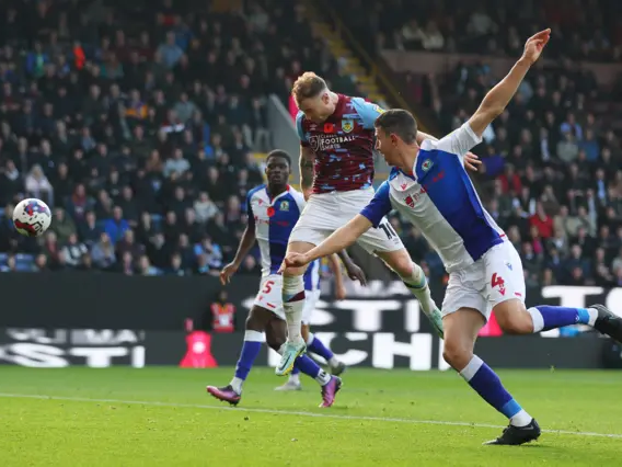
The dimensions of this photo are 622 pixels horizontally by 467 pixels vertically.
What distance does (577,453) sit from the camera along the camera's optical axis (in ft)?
25.4

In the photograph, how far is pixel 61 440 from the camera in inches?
317

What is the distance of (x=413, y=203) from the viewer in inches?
329

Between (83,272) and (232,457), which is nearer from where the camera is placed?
(232,457)

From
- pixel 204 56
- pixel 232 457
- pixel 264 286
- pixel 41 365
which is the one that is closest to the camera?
pixel 232 457

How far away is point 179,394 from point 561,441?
5.55 m

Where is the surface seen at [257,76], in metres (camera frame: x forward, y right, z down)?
(26.17, -1.06, -3.12)

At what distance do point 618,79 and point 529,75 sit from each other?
7.12ft

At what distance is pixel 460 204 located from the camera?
27.2 ft

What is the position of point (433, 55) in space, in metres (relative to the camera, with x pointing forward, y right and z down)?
(30.62, 2.84, -4.14)

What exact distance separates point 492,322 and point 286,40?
949 centimetres

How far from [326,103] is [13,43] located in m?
15.2

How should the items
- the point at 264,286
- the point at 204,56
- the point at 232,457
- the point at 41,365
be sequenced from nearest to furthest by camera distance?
the point at 232,457, the point at 264,286, the point at 41,365, the point at 204,56

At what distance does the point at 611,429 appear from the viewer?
969cm

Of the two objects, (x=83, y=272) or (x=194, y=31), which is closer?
(x=83, y=272)

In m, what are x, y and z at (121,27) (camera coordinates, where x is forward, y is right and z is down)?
(26.47, -3.82, -4.13)

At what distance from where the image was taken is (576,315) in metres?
8.29

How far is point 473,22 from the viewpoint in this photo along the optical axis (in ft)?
105

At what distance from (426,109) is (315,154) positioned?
59.8 ft

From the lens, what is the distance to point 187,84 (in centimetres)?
2549

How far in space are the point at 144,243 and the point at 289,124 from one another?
5308 mm

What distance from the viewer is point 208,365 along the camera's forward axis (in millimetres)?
19542

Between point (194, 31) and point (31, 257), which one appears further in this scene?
point (194, 31)
